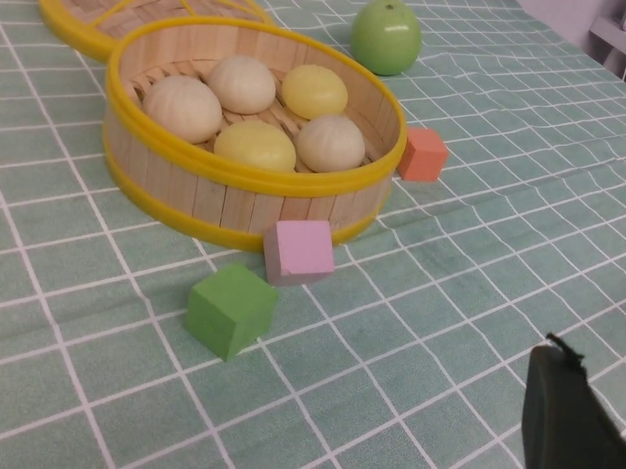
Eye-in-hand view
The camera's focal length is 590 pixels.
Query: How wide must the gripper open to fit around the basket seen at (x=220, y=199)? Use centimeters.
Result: 20.0
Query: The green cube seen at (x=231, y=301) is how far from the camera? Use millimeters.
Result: 324
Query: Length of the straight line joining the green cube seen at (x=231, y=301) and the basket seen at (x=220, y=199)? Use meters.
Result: 0.083
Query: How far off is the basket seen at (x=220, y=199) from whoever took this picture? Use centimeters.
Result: 37.6
